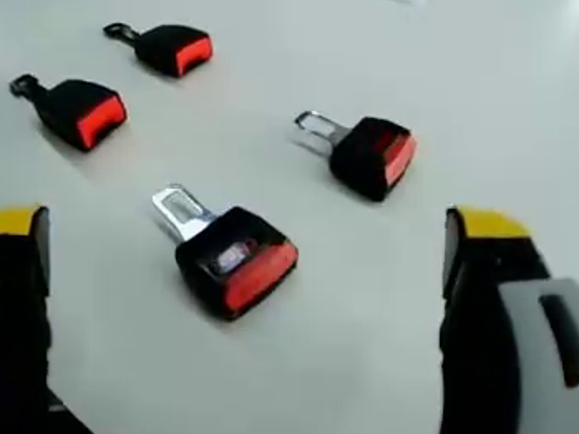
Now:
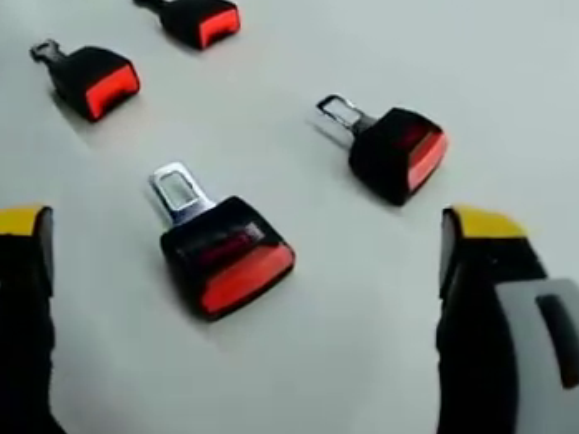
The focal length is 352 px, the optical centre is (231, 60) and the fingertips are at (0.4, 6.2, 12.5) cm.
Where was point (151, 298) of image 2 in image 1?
[172, 307]
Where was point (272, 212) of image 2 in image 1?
[272, 217]
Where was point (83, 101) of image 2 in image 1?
[75, 132]
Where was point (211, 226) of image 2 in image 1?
[221, 234]
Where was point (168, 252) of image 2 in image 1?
[182, 264]
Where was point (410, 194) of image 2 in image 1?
[388, 191]
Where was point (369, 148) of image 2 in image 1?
[346, 154]
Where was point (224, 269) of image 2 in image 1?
[240, 270]
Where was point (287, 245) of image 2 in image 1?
[291, 243]
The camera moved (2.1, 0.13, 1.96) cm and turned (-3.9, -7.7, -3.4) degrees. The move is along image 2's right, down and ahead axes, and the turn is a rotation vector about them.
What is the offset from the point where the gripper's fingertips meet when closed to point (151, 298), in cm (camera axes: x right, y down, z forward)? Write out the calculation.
In image 1: (172, 307)
Lens distortion: significant, but it mostly cancels in the depth
Corrected for the turn = (172, 307) rotated by (3.9, 7.7, 3.4) degrees = (208, 267)
Shift in x = 208 − 151 = 57 px
Pixels from centre = 208 − 231 = -23 px
Depth = (focal length × move right − pixels from centre × move ahead) / shift = (352 × 2.1 − (-23) × 1.96) / 57 = (739.2 − (-45.08)) / 57 = 784.28 / 57 = 13.8 cm
Right of the camera ≈ -3.9 cm
Down from the camera ≈ 11.5 cm
Offset = (right, down, depth) − fingertips = (-3.9, 11.5, 13.8) − (0.4, 6.2, 12.5) = (-4.3, 5.3, 1.3) cm
Between the fingers? no
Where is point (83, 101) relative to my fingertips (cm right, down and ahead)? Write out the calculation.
In image 1: (75, 132)
Lens distortion: too large to triangulate
Estimated depth ≈ 23.0 cm
Right of the camera ≈ -10.4 cm
Down from the camera ≈ 2.9 cm
Offset = (right, down, depth) − fingertips = (-10.4, 2.9, 23.0) − (0.4, 6.2, 12.5) = (-10.8, -3.3, 10.5) cm
Between the fingers? no
